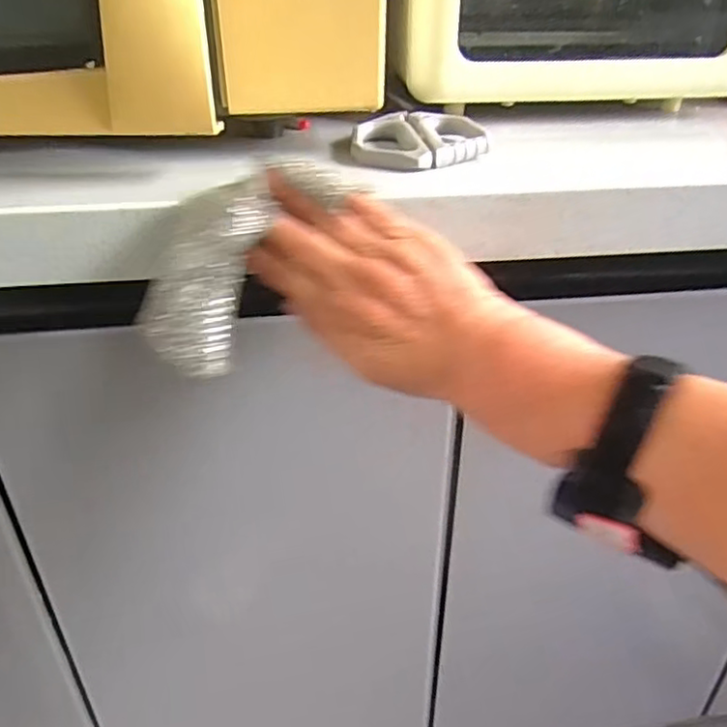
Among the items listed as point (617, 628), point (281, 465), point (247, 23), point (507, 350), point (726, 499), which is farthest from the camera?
point (617, 628)

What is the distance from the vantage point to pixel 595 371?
0.290 metres

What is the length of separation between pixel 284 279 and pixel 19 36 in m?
0.423

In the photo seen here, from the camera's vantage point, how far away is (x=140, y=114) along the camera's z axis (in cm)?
35.0

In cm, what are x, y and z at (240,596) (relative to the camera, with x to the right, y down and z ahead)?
(-15.5, 29.3, 80.8)

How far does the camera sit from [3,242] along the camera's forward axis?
35.2cm

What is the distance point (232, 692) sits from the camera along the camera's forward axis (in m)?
0.818

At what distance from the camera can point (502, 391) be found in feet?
1.053

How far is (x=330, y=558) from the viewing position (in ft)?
2.685

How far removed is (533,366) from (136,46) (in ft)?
0.832

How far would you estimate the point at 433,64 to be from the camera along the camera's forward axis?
473 mm

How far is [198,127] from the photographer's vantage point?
36.0cm

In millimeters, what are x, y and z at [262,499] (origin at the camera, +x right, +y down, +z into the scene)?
(-124, 166, 786)

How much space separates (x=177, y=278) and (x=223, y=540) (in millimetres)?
526

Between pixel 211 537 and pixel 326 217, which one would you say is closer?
pixel 326 217

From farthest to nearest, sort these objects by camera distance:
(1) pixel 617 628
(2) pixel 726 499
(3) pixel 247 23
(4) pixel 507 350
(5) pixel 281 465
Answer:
(1) pixel 617 628 → (5) pixel 281 465 → (3) pixel 247 23 → (4) pixel 507 350 → (2) pixel 726 499

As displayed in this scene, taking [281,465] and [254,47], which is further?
[281,465]

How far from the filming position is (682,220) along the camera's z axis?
0.396 m

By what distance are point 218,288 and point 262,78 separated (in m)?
0.148

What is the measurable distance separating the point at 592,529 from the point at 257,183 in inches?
9.98

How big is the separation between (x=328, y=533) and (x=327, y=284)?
53.3cm

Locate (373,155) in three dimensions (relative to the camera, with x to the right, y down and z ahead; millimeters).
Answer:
(6, -132, 407)

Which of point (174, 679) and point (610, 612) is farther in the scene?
point (610, 612)
